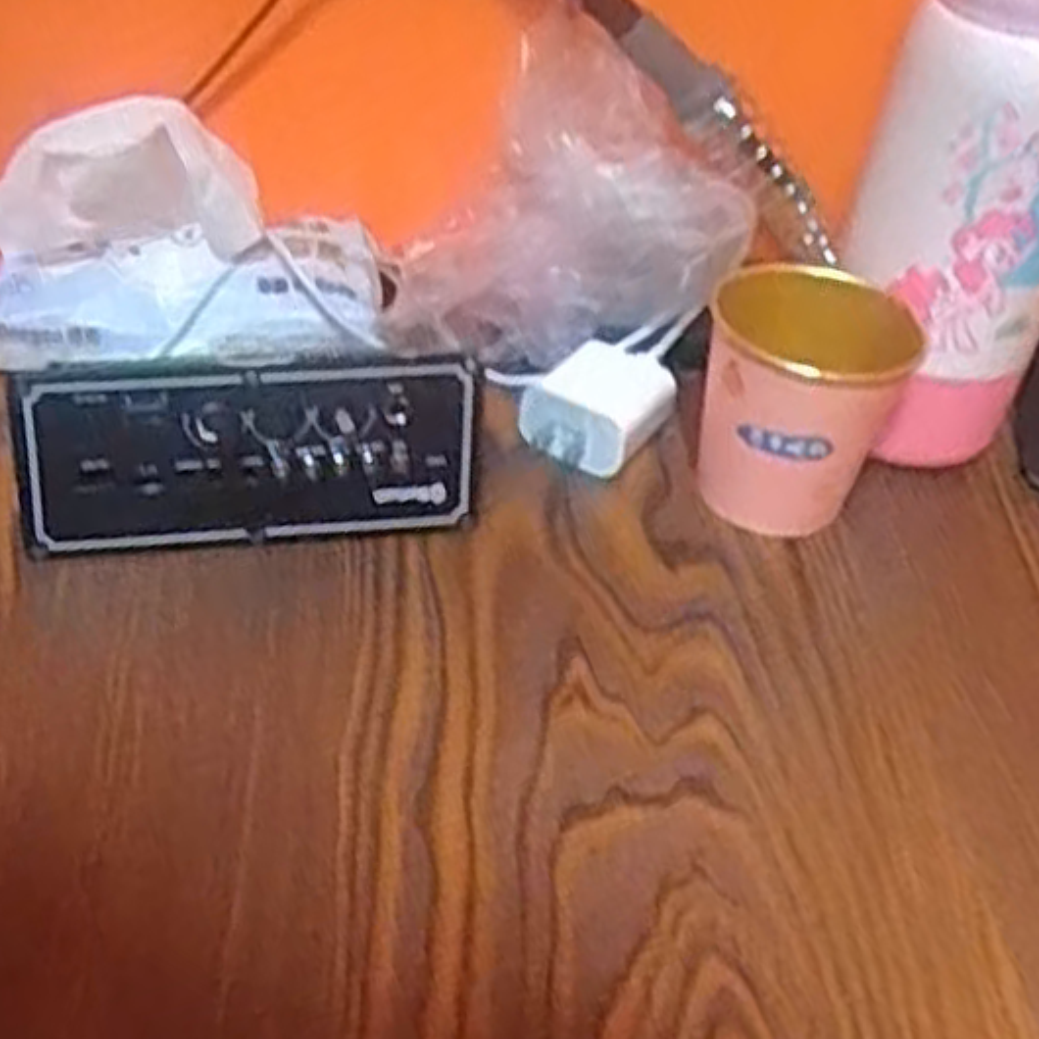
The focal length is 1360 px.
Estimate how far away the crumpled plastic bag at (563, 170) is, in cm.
52.0
